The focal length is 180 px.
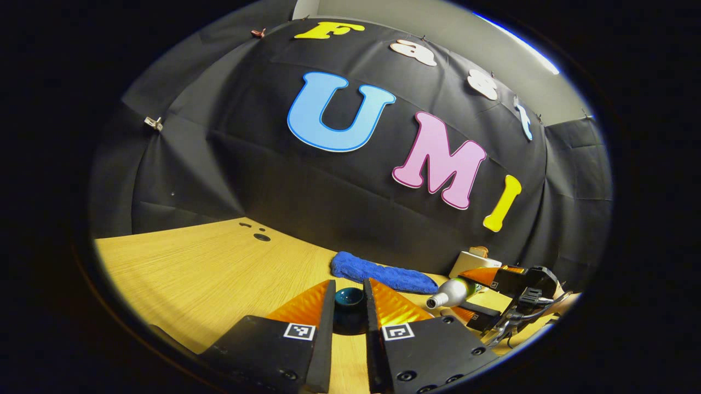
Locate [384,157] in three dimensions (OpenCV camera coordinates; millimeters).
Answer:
(116, -176, 553)

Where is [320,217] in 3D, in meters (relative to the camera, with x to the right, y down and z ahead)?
(-0.098, 0.052, 0.587)

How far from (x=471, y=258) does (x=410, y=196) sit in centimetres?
42.0

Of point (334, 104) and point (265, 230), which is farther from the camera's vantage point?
point (265, 230)

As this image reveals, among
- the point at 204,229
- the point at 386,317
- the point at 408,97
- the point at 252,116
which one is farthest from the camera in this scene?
the point at 408,97

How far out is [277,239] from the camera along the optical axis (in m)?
0.526

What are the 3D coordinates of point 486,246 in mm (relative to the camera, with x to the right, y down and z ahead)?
(649, 228, 617)

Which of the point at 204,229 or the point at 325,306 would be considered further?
the point at 204,229

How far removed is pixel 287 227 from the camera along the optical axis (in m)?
0.600

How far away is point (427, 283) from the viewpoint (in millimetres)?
461

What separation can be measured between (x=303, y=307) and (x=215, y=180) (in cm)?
61.8

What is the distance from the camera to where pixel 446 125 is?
55.1cm

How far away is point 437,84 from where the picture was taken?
1.753 feet

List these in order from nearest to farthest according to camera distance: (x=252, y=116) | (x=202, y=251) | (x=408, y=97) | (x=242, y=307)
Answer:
(x=242, y=307)
(x=202, y=251)
(x=252, y=116)
(x=408, y=97)

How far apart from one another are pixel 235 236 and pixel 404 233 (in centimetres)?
55.6

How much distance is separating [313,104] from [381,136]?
0.263m

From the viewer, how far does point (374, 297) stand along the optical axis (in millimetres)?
104

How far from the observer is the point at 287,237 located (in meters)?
0.596

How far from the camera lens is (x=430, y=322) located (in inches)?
2.38

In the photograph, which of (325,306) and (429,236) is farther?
(429,236)

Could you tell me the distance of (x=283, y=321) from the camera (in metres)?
0.069

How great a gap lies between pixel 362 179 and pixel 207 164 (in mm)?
559

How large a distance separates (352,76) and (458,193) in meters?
0.652
